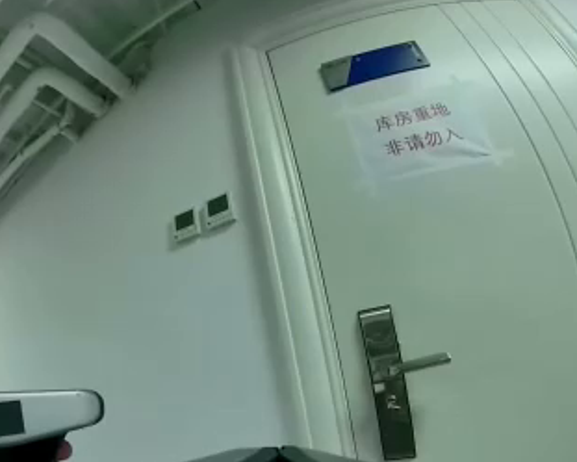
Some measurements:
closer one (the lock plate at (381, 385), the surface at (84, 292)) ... The lock plate at (381, 385).
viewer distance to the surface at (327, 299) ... 59.7 centimetres.
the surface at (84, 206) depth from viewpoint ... 98.9 centimetres.
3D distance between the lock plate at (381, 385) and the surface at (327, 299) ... 21.8 centimetres.
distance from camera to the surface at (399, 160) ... 64.4 centimetres.
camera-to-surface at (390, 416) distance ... 47.6 centimetres.
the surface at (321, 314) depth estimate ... 58.7 centimetres.
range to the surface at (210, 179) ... 79.5 centimetres.
